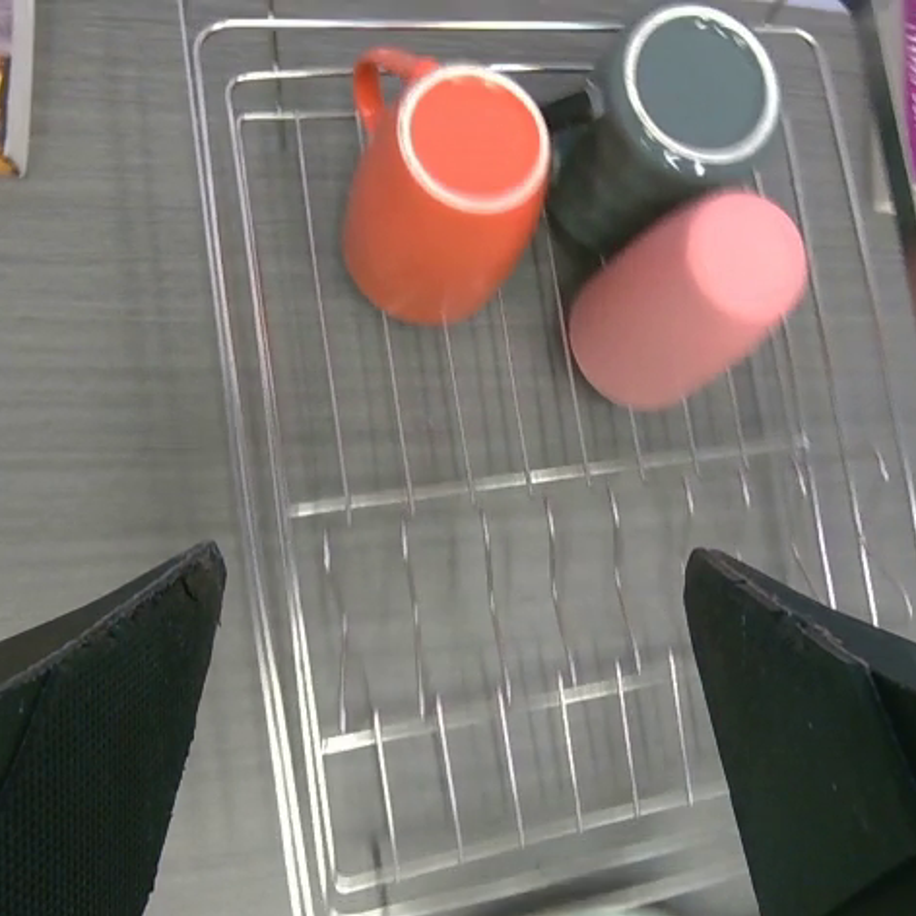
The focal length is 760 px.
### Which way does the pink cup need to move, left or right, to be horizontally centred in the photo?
Left.

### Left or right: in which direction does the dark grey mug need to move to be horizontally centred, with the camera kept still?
Left.

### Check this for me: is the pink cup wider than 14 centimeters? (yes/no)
No.

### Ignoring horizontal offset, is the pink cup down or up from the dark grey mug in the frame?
Down.

